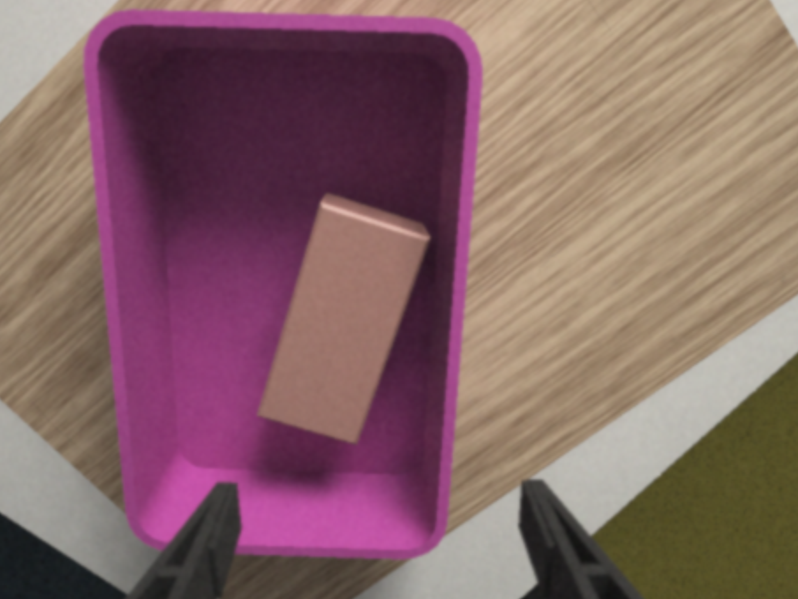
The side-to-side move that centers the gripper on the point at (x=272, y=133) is 4.0 cm left.
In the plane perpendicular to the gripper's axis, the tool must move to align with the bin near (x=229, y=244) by 5.8 cm left and 3.4 cm up.
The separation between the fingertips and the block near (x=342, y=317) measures 8.3 cm.
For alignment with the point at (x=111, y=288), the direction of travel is left.
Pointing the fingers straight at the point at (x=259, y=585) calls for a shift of 5.4 cm left and 13.3 cm down.
